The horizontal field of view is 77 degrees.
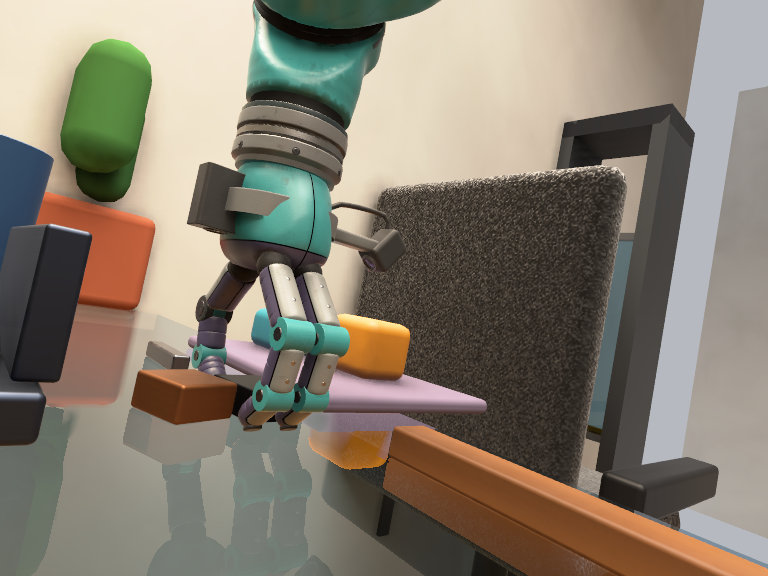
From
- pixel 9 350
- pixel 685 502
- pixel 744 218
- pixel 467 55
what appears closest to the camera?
pixel 9 350

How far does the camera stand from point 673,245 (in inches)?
53.36

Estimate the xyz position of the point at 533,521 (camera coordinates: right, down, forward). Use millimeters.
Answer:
(53, 83, 171)

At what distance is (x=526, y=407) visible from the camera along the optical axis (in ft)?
2.19

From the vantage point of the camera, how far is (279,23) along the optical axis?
0.25 metres

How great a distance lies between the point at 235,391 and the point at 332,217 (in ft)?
0.33

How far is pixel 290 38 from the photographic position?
0.836 ft

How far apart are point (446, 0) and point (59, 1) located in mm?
788

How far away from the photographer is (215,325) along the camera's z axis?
11.44 inches

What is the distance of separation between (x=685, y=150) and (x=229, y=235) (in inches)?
58.51

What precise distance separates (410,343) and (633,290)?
0.72 metres

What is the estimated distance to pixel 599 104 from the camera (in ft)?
5.32

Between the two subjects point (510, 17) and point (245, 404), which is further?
point (510, 17)

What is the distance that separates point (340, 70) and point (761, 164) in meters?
3.71

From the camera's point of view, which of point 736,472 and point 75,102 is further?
point 736,472

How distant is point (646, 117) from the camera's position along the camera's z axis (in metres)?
1.30

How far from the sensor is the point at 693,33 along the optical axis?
2133 millimetres

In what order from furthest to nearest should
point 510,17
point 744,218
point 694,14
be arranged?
point 744,218, point 694,14, point 510,17

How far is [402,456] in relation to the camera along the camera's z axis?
221 mm

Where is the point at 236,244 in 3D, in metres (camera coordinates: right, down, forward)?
(-0.074, -0.022, 0.243)

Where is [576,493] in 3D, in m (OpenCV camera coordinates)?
(0.070, 0.075, 0.176)

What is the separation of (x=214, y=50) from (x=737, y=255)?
335.8cm
